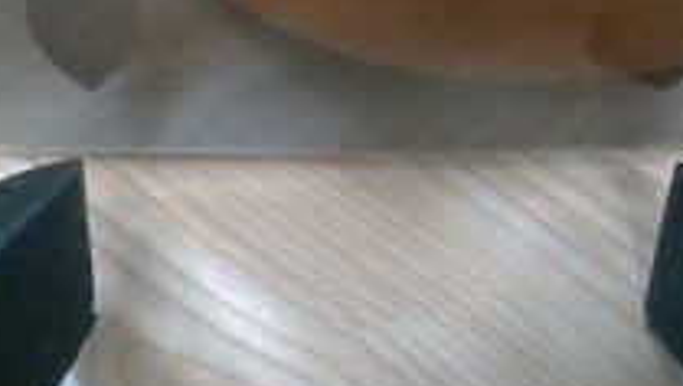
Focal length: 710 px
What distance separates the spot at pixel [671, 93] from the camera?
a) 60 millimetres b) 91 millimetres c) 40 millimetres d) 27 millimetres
b
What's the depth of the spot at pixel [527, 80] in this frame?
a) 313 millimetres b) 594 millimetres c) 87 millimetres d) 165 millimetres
c
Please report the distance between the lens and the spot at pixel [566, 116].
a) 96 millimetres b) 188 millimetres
a
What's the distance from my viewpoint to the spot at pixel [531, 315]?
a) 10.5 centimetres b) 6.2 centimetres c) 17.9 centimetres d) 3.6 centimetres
a
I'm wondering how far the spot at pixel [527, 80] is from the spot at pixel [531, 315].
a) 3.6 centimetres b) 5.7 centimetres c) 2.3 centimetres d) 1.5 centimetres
a
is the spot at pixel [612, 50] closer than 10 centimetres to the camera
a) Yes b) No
a
